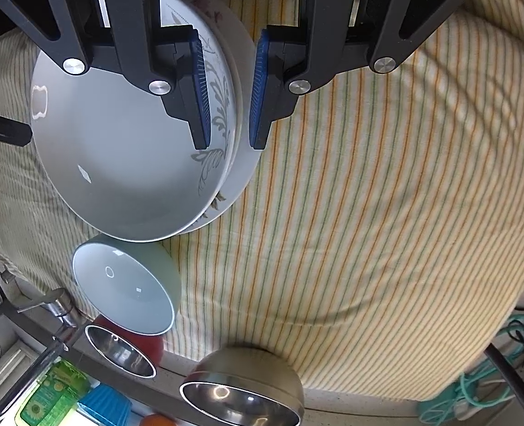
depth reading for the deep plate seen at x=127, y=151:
180 millimeters
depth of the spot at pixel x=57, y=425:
334 millimeters
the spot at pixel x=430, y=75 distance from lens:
145 millimeters
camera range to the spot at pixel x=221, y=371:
244 millimeters
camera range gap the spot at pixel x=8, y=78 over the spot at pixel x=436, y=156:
35 millimeters
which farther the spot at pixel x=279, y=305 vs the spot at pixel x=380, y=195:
The spot at pixel x=279, y=305
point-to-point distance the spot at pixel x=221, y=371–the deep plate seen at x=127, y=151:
218 millimeters
